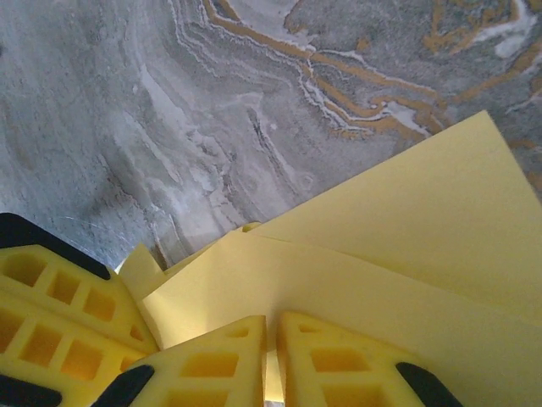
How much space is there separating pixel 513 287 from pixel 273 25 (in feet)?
0.265

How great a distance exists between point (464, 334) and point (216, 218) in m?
0.069

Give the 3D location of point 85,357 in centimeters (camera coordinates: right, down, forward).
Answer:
(-5.5, 4.5, 9.6)

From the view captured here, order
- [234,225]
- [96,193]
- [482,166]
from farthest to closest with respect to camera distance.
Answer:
[96,193] → [234,225] → [482,166]

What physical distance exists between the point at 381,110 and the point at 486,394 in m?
0.065

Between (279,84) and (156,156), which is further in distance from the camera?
(156,156)

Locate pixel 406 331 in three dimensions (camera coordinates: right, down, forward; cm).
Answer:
(3.0, 2.9, 7.4)

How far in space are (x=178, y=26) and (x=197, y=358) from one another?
0.296 ft

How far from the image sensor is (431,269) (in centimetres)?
7.2

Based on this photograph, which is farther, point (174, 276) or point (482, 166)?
point (174, 276)

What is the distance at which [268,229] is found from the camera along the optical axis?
91 mm

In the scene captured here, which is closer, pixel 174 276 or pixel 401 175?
pixel 401 175

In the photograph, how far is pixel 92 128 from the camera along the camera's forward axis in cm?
12.1

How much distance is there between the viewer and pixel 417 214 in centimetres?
7.3

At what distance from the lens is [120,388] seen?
0.057 meters

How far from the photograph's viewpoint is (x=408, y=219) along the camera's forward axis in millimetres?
74

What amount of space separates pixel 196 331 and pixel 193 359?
0.036 metres

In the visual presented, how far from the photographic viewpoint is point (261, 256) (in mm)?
92

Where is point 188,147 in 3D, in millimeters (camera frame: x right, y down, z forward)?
(-26, -17, 102)

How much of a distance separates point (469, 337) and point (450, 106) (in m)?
0.048

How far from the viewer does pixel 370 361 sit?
0.211ft

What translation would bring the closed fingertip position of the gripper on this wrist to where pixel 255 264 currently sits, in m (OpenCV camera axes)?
(-0.006, -0.018, 0.000)

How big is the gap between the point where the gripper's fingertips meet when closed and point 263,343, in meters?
0.017

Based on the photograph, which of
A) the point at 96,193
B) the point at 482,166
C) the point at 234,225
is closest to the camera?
the point at 482,166

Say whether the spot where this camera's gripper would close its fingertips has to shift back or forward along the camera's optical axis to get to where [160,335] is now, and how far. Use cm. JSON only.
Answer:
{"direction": "forward", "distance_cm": 1.9}

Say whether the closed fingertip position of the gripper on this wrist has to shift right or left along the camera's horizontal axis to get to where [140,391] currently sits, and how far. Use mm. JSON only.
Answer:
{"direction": "left", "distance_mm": 24}

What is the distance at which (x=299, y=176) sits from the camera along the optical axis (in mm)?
86
